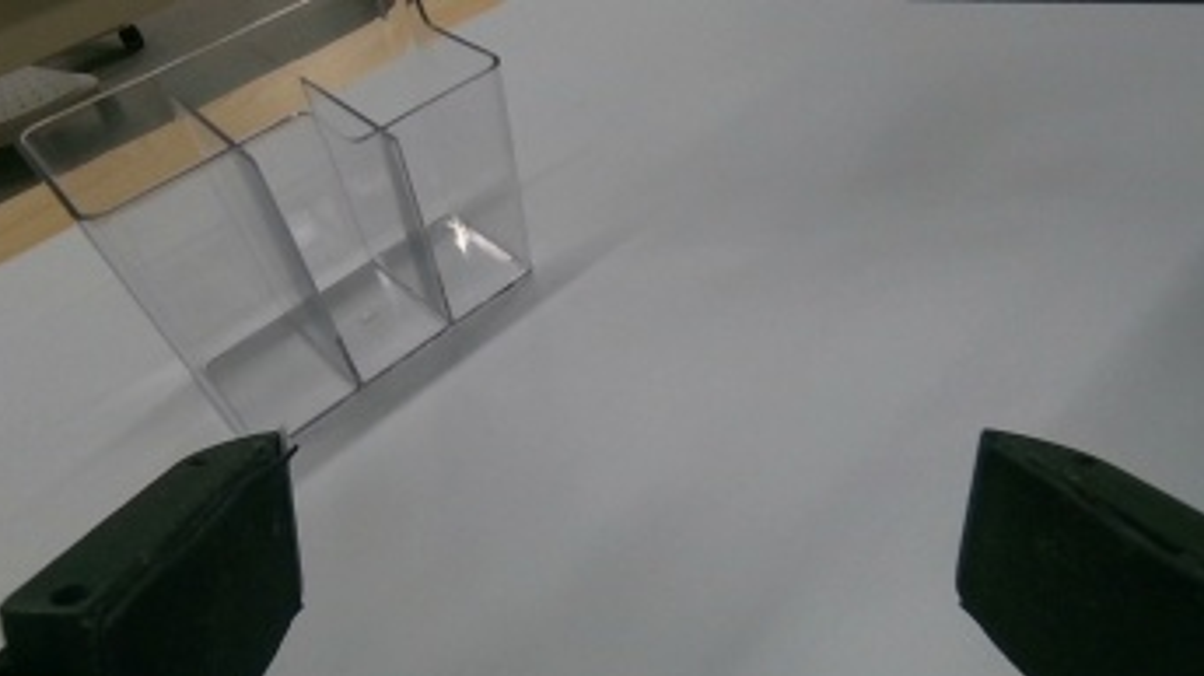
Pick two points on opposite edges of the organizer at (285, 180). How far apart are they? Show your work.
Real span ≈ 12.9 cm
Edge pixels: (137, 299), (491, 54)
Span in the image = sqrt((491 - 137)^2 + (299 - 54)^2) = 431 px
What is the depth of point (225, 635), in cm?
7.8
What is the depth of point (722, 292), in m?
0.282
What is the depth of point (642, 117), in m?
0.358
